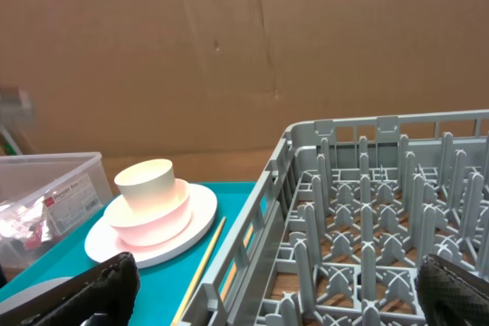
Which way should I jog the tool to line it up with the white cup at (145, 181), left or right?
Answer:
Left.
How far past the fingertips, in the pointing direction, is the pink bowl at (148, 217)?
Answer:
About 258mm.
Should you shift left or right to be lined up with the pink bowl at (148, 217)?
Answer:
Left.
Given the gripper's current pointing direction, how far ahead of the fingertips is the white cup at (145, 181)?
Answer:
About 267mm.
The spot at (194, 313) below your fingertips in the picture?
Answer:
Yes.
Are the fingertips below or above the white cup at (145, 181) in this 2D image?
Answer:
Below.
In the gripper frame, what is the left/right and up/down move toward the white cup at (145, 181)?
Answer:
174mm left; 113mm down.
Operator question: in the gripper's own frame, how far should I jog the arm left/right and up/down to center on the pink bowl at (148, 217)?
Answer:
175mm left; 164mm down.
